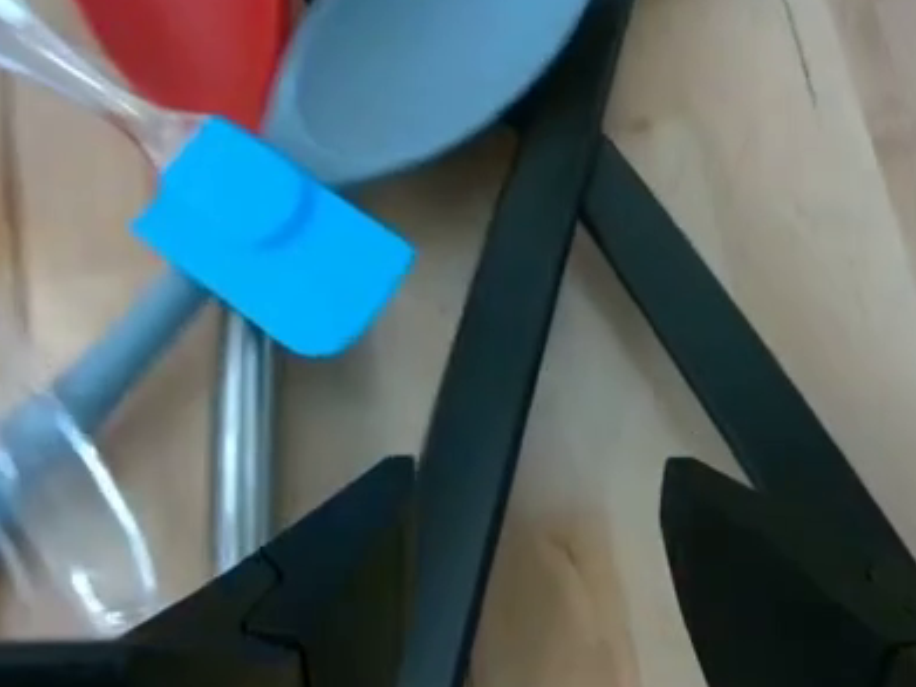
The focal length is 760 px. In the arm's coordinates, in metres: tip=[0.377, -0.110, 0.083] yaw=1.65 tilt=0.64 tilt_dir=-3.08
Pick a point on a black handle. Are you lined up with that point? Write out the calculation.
Black handle: at (490, 434)
Going straight down, the gripper lands at: (514, 527)
Error right in the picture ≈ -0.007 m
Error up in the picture ≈ 0.018 m
Picture right, in the arm's axes = (cos(yaw), sin(yaw)) = (cos(1.65), sin(1.65)) = (-0.079, 0.997)
Picture up, in the arm's axes = (-sin(yaw), cos(yaw)) = (-0.997, -0.079)
Move = error right · picture right + error up · picture up = -0.007 · (-0.079, 0.997) + 0.018 · (-0.997, -0.079) = (-0.017, -0.008) m
Target = tip + move = (0.377, -0.110) + (-0.017, -0.008) = (0.360, -0.118) m
Length of the move = √((-0.017)² + (-0.008)²) = 0.019 m
Lined up (within 0.02 m)? 0.019 < 0.02, so yes
